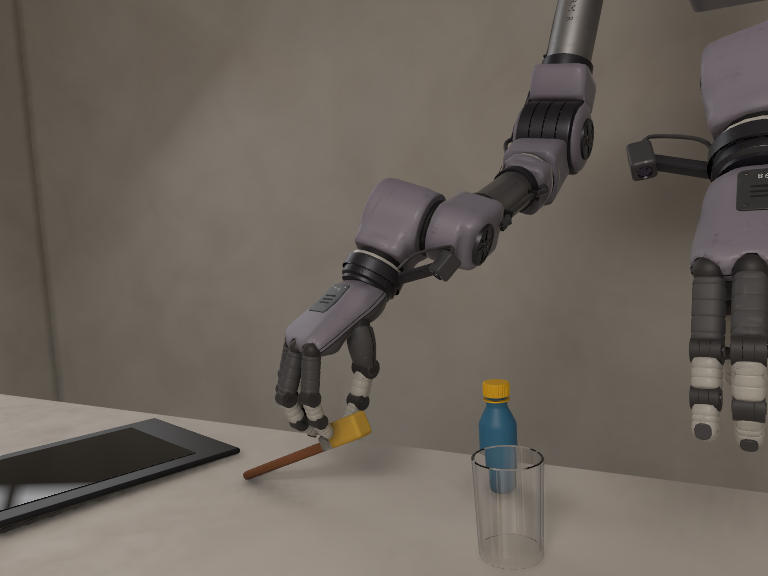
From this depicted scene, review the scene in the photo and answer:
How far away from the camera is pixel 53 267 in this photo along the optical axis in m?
3.52

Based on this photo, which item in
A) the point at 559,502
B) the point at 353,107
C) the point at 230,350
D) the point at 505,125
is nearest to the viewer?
the point at 559,502

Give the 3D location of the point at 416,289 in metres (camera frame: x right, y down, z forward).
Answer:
(0.119, 0.005, 2.510)

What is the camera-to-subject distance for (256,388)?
2.94 meters

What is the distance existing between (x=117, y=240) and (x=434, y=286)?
1.66 metres

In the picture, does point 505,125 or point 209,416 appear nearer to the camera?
point 505,125

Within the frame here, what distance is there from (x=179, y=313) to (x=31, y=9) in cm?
170.2

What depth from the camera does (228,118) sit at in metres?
2.84

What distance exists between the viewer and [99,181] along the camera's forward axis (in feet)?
10.73

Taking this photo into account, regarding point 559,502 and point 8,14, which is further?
point 8,14

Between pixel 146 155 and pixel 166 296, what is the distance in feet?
2.11

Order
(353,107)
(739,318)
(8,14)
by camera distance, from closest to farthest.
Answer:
(739,318) → (353,107) → (8,14)

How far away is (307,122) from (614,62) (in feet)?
3.77

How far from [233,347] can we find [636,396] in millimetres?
1665

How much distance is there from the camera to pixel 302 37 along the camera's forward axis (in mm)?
2621

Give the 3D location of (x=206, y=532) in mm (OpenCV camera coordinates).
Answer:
(-170, 234, 657)

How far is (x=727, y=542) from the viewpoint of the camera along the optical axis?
58.1 cm

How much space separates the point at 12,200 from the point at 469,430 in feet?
8.28

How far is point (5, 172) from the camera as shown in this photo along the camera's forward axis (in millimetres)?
3366

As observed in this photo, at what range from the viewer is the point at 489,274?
236.5 centimetres

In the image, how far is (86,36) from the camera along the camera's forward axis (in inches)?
125.91

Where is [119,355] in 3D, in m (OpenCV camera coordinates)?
(-1.292, 0.330, 3.349)

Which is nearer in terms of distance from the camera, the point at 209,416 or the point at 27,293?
the point at 209,416
